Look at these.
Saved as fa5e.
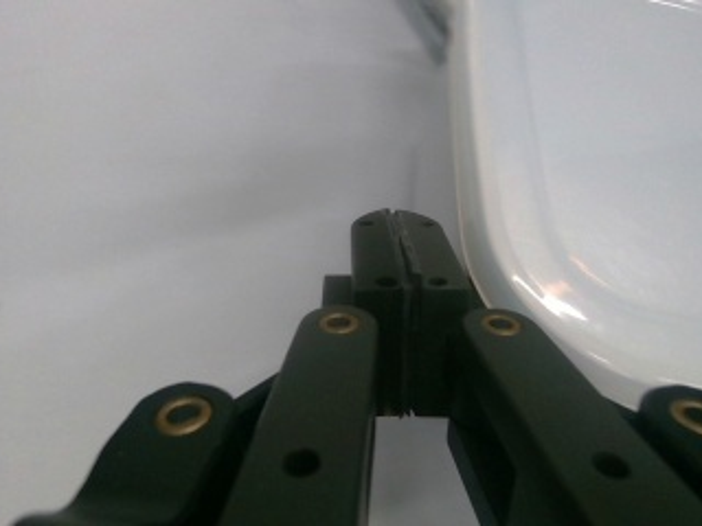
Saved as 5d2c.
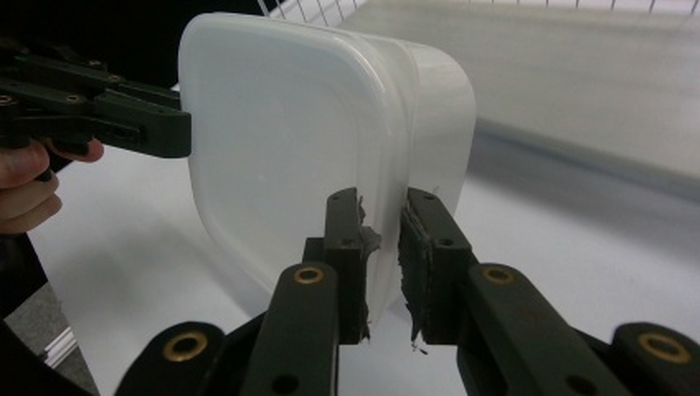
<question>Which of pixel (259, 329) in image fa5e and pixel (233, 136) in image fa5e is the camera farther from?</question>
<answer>pixel (233, 136) in image fa5e</answer>
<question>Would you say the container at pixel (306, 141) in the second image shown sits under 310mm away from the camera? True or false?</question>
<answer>true</answer>
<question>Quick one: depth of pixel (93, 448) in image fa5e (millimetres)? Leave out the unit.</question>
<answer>114</answer>
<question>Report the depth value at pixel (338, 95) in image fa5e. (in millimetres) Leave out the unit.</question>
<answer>181</answer>
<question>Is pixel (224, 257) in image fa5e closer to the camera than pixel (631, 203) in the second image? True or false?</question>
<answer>true</answer>
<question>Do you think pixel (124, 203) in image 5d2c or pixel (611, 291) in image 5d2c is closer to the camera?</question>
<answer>pixel (611, 291) in image 5d2c</answer>
